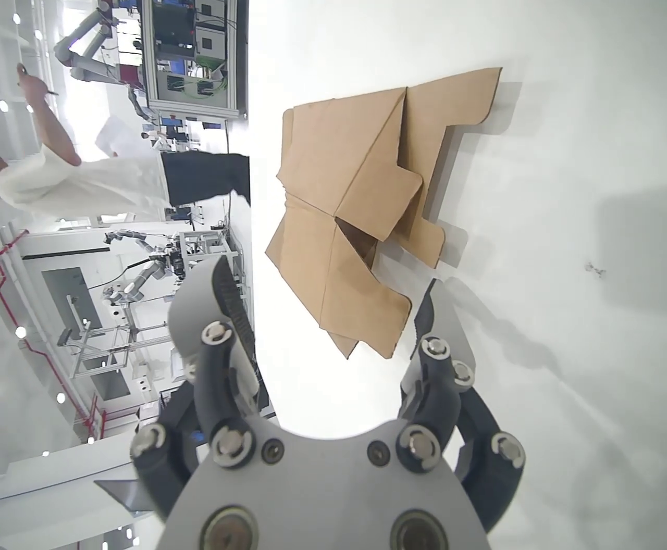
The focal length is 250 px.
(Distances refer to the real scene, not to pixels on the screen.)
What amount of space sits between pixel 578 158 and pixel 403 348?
0.129 metres

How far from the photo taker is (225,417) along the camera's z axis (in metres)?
0.066

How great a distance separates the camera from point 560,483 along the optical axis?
9.0 centimetres

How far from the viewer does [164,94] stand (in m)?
2.122

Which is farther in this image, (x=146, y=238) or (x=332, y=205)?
(x=146, y=238)

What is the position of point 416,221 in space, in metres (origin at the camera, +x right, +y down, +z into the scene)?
(0.045, -0.028, 0.122)

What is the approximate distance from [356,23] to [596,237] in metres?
0.193

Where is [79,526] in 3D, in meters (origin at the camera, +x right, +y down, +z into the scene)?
(-3.764, 3.802, 3.194)

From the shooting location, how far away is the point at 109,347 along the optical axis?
340.2cm

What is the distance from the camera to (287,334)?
0.381 metres

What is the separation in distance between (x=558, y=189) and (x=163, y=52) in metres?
3.499

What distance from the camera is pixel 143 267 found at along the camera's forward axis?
3219 mm

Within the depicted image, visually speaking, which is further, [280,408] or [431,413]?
[280,408]

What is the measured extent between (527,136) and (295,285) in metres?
0.164

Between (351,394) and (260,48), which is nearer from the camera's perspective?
(351,394)

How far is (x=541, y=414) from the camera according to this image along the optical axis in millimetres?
97

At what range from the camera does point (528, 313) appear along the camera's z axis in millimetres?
98

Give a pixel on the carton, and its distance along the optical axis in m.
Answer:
[358, 209], 0.132 m
